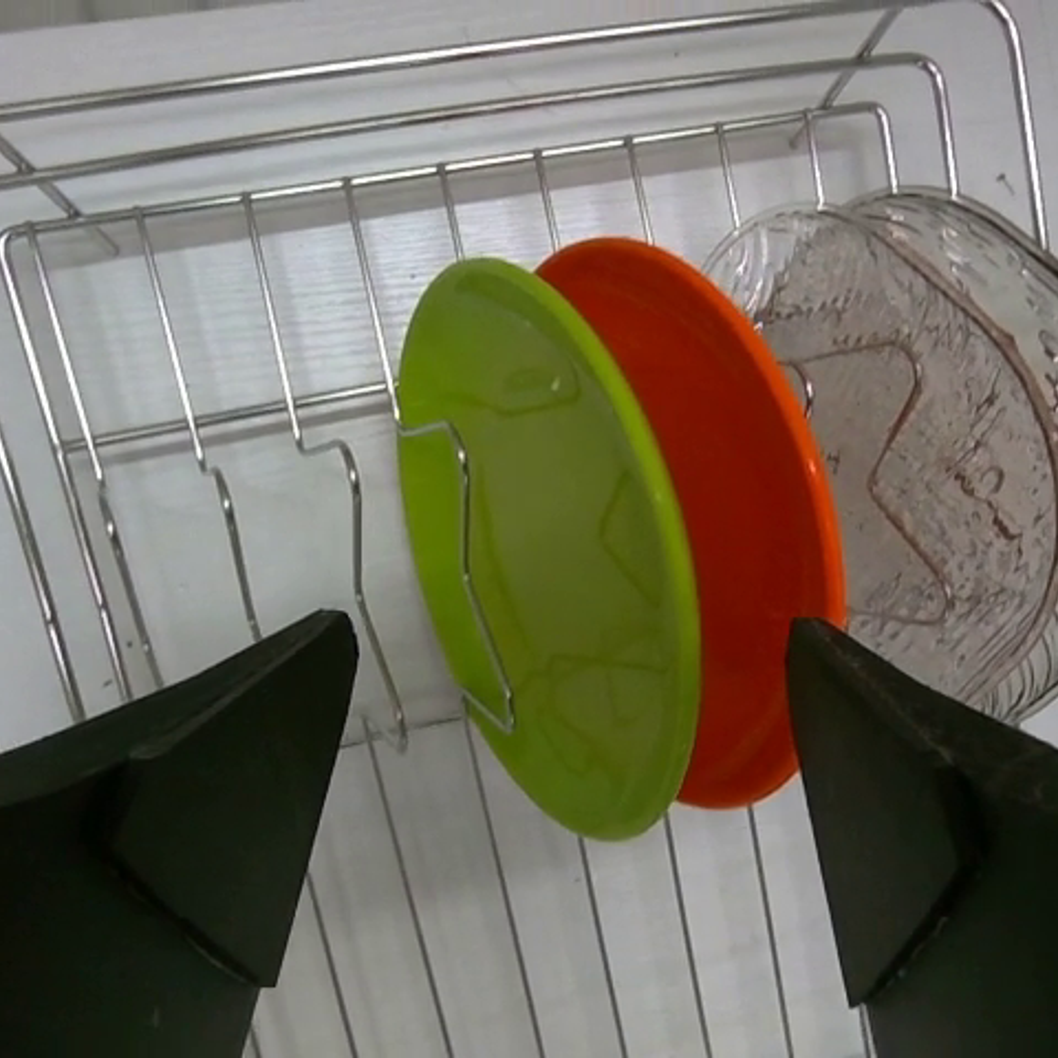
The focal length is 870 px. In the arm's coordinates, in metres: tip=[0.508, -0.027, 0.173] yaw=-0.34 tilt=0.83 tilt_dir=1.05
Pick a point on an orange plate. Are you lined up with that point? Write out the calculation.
Orange plate: at (713, 391)
Where the gripper would land if lowered straight down: (526, 588)
Offset right in the image ≈ 0.036 m
Offset up in the image ≈ 0.046 m
Image right, in the arm's axes = (cos(yaw), sin(yaw)) = (cos(-0.34), sin(-0.34)) = (0.943, -0.333)
Image up, in the arm's axes = (-sin(yaw), cos(yaw)) = (0.333, 0.943)
Move = offset right × image right + offset up × image up = 0.036 × (0.943, -0.333) + 0.046 × (0.333, 0.943) = (0.049, 0.031) m
New position = tip + move = (0.508, -0.027) + (0.049, 0.031) = (0.557, 0.004) m
Length of the move = √(0.049² + 0.031²) = 0.058 m
Lined up (within 0.02 m)? 0.058 ≥ 0.02, so no
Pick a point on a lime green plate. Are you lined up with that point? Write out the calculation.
Lime green plate: at (580, 556)
Where the gripper would land if lowered straight down: (526, 588)
Offset right in the image ≈ 0.010 m
Offset up in the image ≈ 0.010 m
Image right, in the arm's axes = (cos(yaw), sin(yaw)) = (cos(-0.34), sin(-0.34)) = (0.943, -0.333)
Image up, in the arm's axes = (-sin(yaw), cos(yaw)) = (0.333, 0.943)
Move = offset right × image right + offset up × image up = 0.010 × (0.943, -0.333) + 0.010 × (0.333, 0.943) = (0.013, 0.006) m
New position = tip + move = (0.508, -0.027) + (0.013, 0.006) = (0.521, -0.021) m
Length of the move = √(0.013² + 0.006²) = 0.014 m
Lined up (within 0.02 m)? 0.014 < 0.02, so yes
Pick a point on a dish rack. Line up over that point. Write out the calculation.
Dish rack: at (199, 474)
Where the gripper would land if lowered straight down: (526, 588)
Offset right in the image ≈ -0.098 m
Offset up in the image ≈ 0.029 m
Image right, in the arm's axes = (cos(yaw), sin(yaw)) = (cos(-0.34), sin(-0.34)) = (0.943, -0.333)
Image up, in the arm's axes = (-sin(yaw), cos(yaw)) = (0.333, 0.943)
Move = offset right × image right + offset up × image up = -0.098 × (0.943, -0.333) + 0.029 × (0.333, 0.943) = (-0.083, 0.060) m
New position = tip + move = (0.508, -0.027) + (-0.083, 0.060) = (0.425, 0.033) m
Length of the move = √((-0.083)² + 0.060²) = 0.102 m
Lined up to begin with (within 0.02 m)? 0.102 ≥ 0.02, so no
